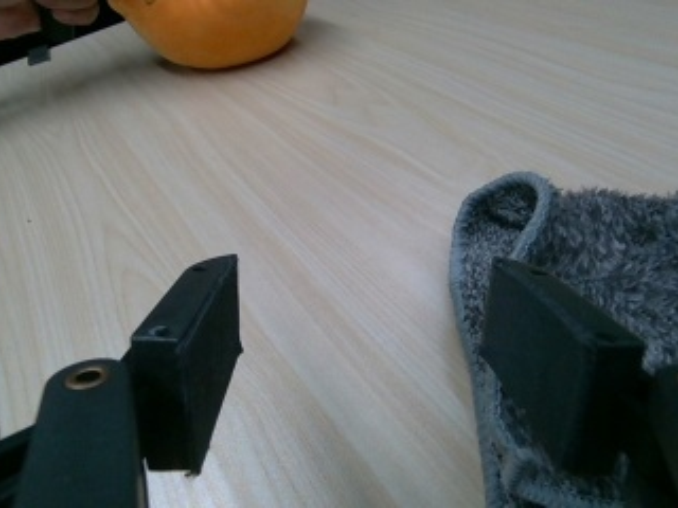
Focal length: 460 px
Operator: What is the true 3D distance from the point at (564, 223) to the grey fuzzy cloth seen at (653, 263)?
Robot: Roughly 3 cm.
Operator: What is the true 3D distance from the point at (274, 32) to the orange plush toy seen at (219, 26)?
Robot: Roughly 4 cm.
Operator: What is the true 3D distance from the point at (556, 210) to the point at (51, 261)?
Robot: Roughly 24 cm.
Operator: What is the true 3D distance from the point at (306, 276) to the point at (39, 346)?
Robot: Roughly 12 cm.
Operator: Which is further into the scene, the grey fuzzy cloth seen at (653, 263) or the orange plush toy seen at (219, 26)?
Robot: The orange plush toy.
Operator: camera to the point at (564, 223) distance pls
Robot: Roughly 17 cm.
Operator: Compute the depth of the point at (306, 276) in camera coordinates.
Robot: Roughly 21 cm.
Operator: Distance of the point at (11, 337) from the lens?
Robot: Roughly 20 cm.
